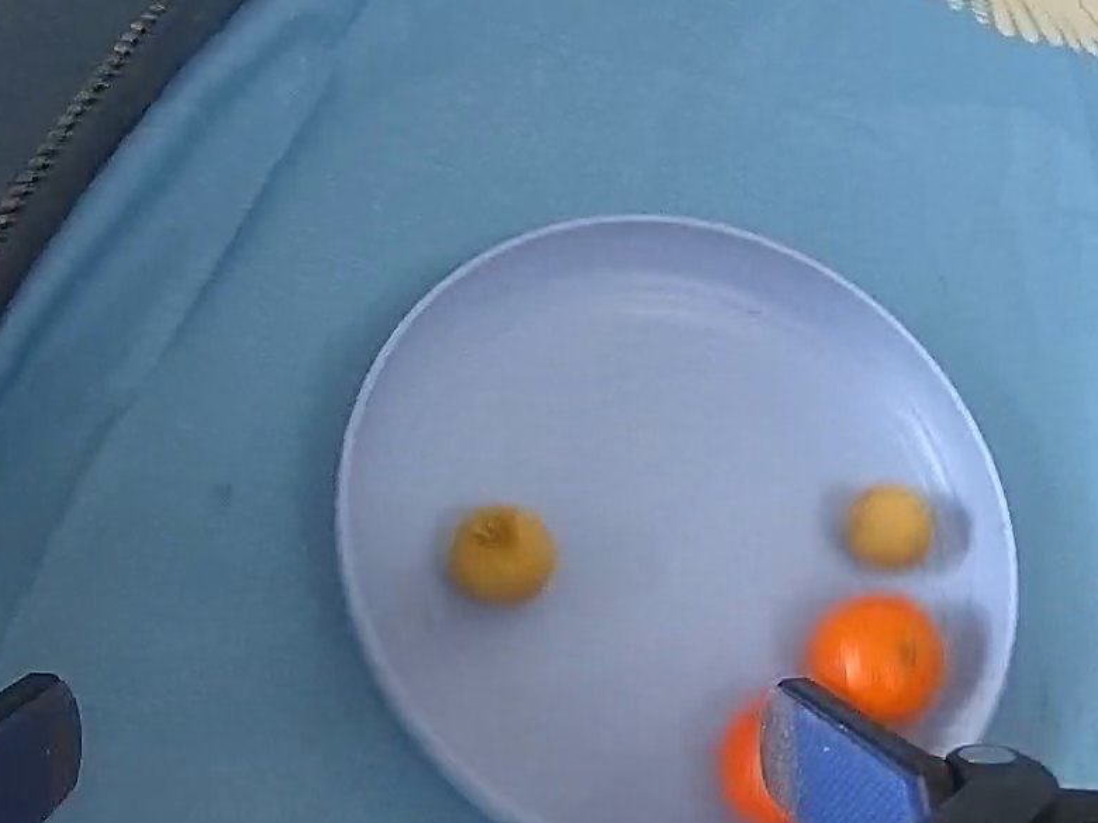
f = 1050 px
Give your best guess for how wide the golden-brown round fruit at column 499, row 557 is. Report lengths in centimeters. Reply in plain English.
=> I'd estimate 2.7 cm.
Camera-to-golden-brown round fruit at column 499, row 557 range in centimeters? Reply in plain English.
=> Maybe 26.1 cm.
